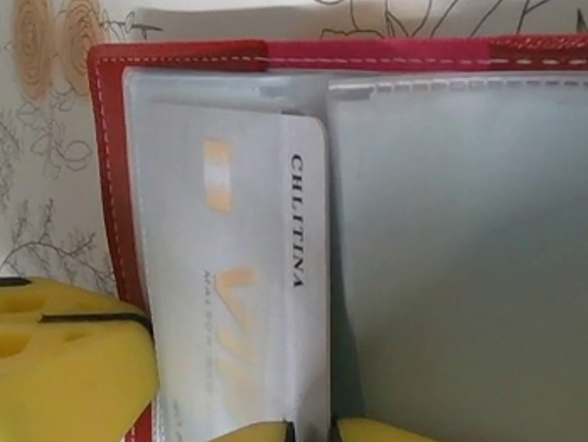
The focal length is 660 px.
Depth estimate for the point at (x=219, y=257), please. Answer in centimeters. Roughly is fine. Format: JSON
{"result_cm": 11}
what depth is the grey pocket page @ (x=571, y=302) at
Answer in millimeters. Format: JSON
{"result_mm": 69}
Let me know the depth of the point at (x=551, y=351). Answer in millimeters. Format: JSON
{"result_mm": 72}
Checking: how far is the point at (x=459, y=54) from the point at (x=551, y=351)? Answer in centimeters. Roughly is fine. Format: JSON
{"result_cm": 4}
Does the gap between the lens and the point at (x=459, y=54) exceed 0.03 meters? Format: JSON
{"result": true}
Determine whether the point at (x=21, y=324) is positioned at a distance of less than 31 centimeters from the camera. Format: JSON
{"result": true}
